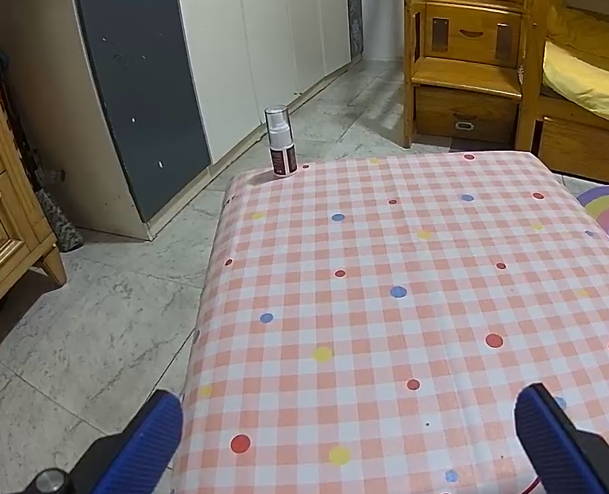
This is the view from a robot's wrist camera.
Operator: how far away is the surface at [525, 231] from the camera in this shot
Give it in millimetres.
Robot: approximately 420 mm
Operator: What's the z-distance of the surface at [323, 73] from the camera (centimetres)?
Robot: approximately 219 cm
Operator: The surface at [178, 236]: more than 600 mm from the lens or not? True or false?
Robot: true
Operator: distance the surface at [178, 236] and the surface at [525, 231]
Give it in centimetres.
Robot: approximately 106 cm
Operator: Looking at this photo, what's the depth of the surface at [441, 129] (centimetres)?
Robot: approximately 157 cm
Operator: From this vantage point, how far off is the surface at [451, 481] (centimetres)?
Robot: approximately 23 cm
